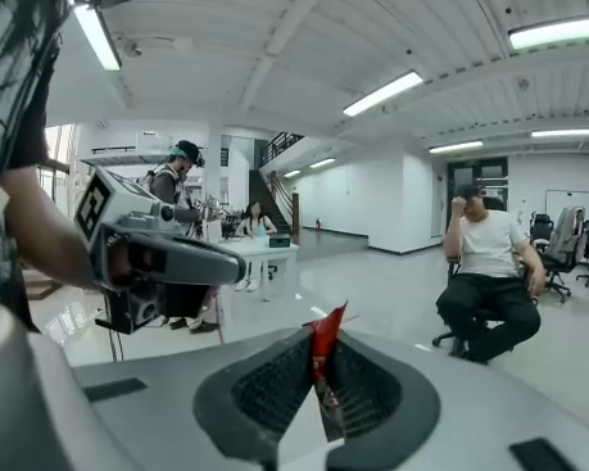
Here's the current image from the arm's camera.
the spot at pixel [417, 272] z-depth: 9.2 feet.
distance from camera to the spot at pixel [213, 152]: 9.7 feet.
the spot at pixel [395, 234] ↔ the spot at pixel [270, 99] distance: 12.3 feet.
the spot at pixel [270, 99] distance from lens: 9.1 feet.
